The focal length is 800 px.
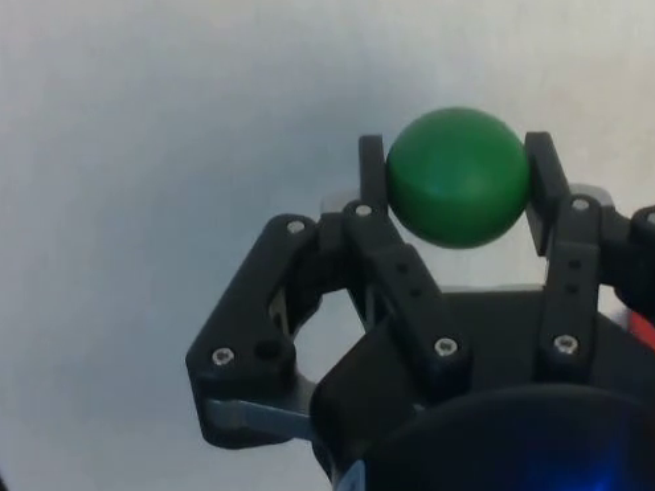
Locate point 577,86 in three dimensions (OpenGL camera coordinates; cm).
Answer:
(10.1, 6.4, -32.6)

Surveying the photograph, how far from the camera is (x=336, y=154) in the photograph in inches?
13.73

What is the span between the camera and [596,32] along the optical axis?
0.313m

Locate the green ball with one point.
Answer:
(457, 175)

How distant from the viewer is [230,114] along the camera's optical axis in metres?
0.341

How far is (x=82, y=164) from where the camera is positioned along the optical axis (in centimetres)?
35.8

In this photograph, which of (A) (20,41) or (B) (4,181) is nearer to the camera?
(A) (20,41)

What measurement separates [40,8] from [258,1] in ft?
0.276

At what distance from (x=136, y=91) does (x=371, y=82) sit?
0.314ft

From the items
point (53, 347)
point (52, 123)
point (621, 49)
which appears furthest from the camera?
point (53, 347)

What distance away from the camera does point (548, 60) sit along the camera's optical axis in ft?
1.051

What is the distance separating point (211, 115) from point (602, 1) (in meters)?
0.161

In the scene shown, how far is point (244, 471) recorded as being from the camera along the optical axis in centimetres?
46.9

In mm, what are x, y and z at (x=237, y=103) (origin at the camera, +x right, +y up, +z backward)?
(-37, 58, -338)

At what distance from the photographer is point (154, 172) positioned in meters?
0.359

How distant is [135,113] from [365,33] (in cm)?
10.2

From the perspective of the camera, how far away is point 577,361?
5.12 inches

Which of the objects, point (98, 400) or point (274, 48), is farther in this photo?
point (98, 400)
